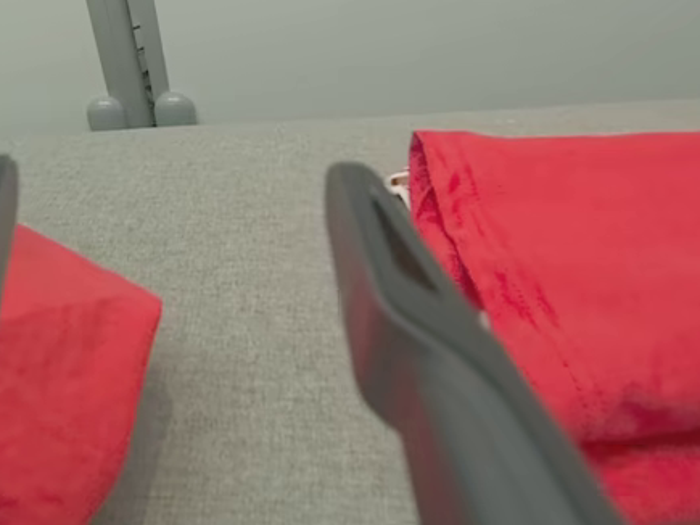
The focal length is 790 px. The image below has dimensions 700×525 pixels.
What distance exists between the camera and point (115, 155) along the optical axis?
0.419 meters

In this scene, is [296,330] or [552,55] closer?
[296,330]

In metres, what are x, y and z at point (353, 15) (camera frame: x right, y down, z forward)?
(0.005, -0.223, 0.710)

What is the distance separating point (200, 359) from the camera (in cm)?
28.1

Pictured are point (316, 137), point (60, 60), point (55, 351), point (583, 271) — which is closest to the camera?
point (55, 351)

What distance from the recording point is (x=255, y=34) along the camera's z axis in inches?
28.38

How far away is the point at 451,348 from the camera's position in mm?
82

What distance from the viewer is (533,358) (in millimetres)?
234

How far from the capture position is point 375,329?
0.290ft

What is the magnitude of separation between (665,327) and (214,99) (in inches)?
23.30

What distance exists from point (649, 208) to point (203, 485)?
180mm

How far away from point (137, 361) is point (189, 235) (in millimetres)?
131

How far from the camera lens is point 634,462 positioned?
0.232m

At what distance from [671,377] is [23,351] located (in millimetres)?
165

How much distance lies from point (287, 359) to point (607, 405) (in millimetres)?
102

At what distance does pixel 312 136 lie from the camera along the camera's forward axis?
434 mm

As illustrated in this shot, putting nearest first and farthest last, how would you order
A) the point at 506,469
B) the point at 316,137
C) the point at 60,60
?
the point at 506,469 → the point at 316,137 → the point at 60,60

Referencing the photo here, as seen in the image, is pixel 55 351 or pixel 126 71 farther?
pixel 126 71

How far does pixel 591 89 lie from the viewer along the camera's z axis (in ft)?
2.480

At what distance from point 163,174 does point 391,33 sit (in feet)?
1.270

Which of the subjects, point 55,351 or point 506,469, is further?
point 55,351

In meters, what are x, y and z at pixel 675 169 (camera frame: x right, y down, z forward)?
(0.120, -0.036, 0.325)

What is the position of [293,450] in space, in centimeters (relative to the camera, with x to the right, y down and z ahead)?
(-1.8, 5.6, 25.1)
